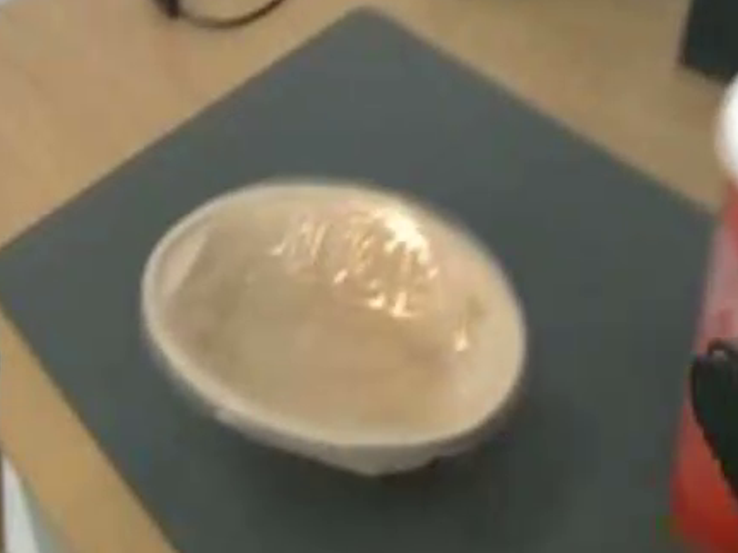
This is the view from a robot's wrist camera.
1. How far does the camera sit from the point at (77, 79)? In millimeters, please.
about 725 millimeters
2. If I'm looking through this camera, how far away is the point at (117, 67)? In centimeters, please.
about 73.5 centimeters
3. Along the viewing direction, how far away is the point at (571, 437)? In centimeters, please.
about 48.5 centimeters
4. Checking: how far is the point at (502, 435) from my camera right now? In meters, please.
about 0.487 meters
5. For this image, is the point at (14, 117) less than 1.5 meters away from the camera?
yes
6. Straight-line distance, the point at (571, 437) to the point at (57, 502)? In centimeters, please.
about 29.6 centimeters
